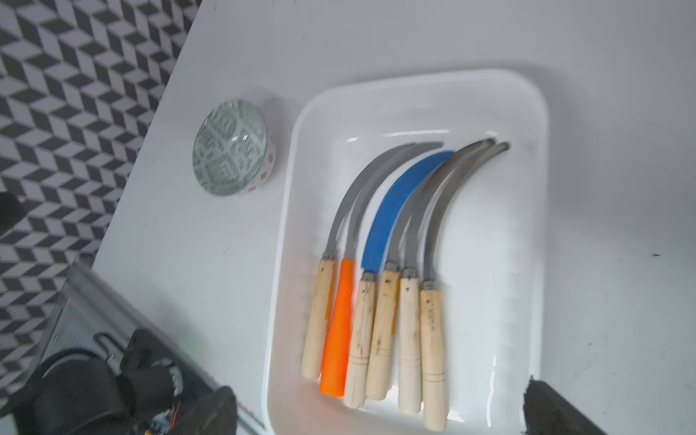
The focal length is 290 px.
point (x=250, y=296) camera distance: 15 in
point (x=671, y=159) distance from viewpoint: 10 in
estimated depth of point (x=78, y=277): 20 in
